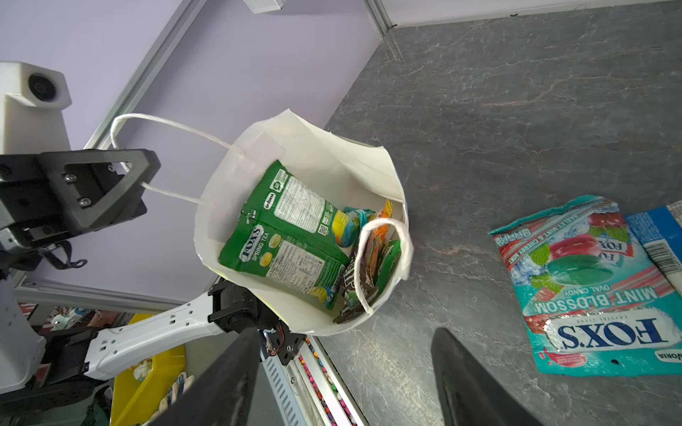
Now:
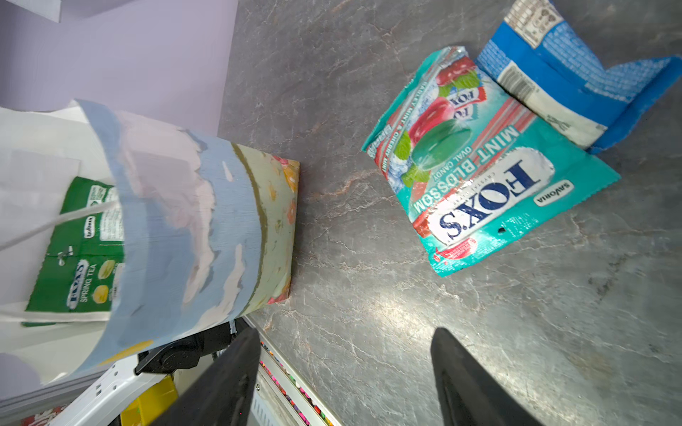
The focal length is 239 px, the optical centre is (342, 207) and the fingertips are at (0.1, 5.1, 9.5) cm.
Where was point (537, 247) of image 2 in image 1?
[642, 389]
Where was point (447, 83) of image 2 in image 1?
[599, 227]
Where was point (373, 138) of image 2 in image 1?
[505, 230]
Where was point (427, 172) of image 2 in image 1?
[560, 285]
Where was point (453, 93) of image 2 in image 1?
[603, 237]
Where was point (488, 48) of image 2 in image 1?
[642, 217]
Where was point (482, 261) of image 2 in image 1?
[583, 377]
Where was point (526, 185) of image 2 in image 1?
[654, 339]
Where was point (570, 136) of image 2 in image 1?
out of view
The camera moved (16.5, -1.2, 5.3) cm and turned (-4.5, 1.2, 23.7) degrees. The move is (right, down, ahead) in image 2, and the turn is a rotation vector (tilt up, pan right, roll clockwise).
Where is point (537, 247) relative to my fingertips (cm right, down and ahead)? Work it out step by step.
Same point in image 1: (642, 389)
Lens distortion: small
With the camera's turn undone = (642, 389) rotated by (4.5, -1.2, -23.7) degrees = (661, 234)
Disparity in x = 661 - 537 = 124 px
Pixels from centre = 661 - 342 = 319 px
Depth = (focal length * move right - pixels from centre * move ahead) / disparity = (239 * 16.5 - 319 * 5.3) / 124 = (3943.5 - 1690.7) / 124 = 2252.8 / 124 = 18.2 cm
Right of the camera ~ 14.8 cm
Down from the camera ~ 2.8 cm
Offset = (right, down, depth) - fingertips = (14.8, 2.8, 18.2) - (0.1, 5.1, 9.5) = (14.7, -2.3, 8.7) cm
Between the fingers? no
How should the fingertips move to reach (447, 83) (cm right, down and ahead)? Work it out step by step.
Same point in image 1: (599, 227)
Lens distortion: small
With the camera's turn undone = (599, 227) rotated by (4.5, -1.2, -23.7) degrees = (575, 105)
Disparity in x = 575 - 447 = 128 px
Pixels from centre = 575 - 342 = 233 px
Depth = (focal length * move right - pixels from centre * move ahead) / disparity = (239 * 16.5 - 233 * 5.3) / 128 = (3943.5 - 1234.9) / 128 = 2708.6 / 128 = 21.2 cm
Right of the camera ~ 9.3 cm
Down from the camera ~ -10.2 cm
Offset = (right, down, depth) - fingertips = (9.3, -10.2, 21.2) - (0.1, 5.1, 9.5) = (9.2, -15.3, 11.7) cm
Between the fingers? no
